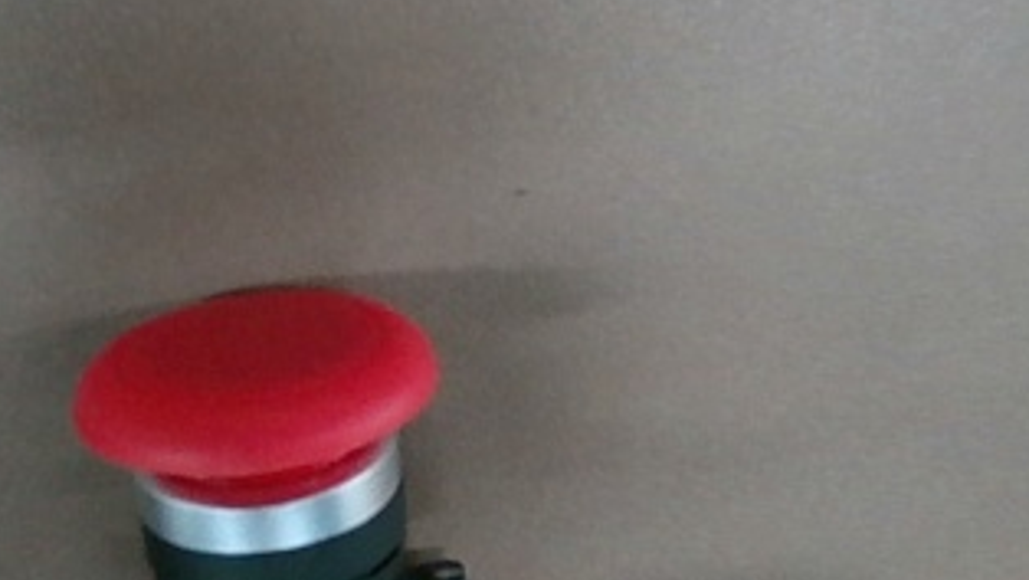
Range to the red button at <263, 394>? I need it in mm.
134 millimeters
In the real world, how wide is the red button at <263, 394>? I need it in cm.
3.8 centimeters
